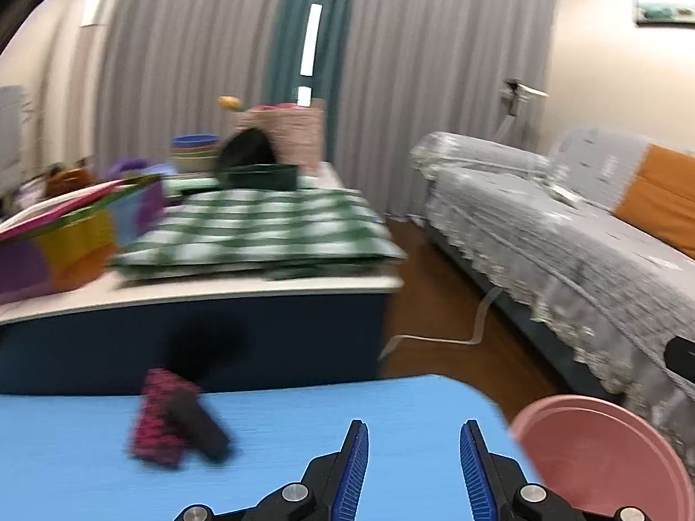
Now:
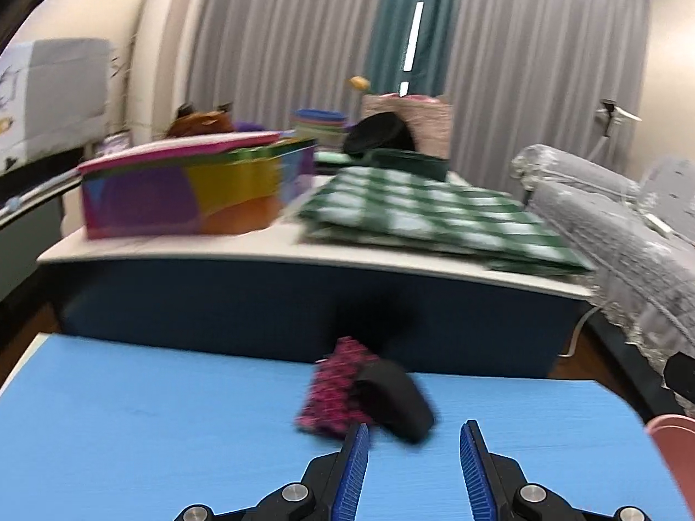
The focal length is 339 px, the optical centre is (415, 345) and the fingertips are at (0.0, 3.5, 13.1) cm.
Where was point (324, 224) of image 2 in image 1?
[131, 267]
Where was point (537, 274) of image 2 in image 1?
[329, 274]
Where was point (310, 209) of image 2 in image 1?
[121, 255]
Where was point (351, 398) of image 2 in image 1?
[168, 424]
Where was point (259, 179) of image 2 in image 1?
[89, 235]
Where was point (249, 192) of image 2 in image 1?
[82, 249]
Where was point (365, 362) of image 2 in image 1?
[176, 389]
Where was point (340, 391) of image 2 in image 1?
[156, 419]
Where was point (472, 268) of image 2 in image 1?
[256, 282]
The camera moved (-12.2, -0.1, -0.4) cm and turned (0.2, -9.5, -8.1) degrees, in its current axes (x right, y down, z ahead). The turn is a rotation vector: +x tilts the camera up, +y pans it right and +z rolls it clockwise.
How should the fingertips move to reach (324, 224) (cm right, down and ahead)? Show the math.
Match in image 1: (131, 267)
Lens distortion: too large to triangulate
Depth ≈ 24.6 cm
Right of the camera ≈ -7.1 cm
Down from the camera ≈ -9.4 cm
Offset = (right, down, depth) − fingertips = (-7.1, -9.4, 24.6) − (0.0, 3.5, 13.1) = (-7.1, -12.9, 11.5) cm
Between the fingers? no
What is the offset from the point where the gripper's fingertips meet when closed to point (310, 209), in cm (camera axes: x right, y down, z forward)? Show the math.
Match in image 1: (121, 255)
Lens distortion: too large to triangulate
Depth ≈ 23.7 cm
Right of the camera ≈ -8.0 cm
Down from the camera ≈ -10.4 cm
Offset = (right, down, depth) − fingertips = (-8.0, -10.4, 23.7) − (0.0, 3.5, 13.1) = (-8.0, -13.9, 10.6) cm
Between the fingers? no
